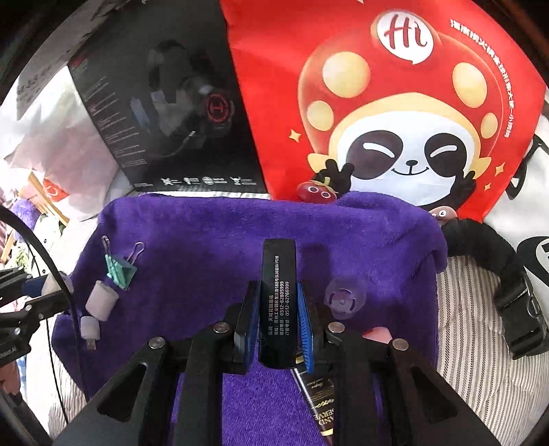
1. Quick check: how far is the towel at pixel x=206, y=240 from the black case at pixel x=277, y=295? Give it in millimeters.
96
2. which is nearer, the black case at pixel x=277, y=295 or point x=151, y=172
black case at pixel x=277, y=295
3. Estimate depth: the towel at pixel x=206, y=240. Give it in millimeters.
182
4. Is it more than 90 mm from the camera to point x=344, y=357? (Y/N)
N
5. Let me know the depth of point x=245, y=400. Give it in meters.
0.108
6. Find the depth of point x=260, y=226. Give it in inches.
6.5
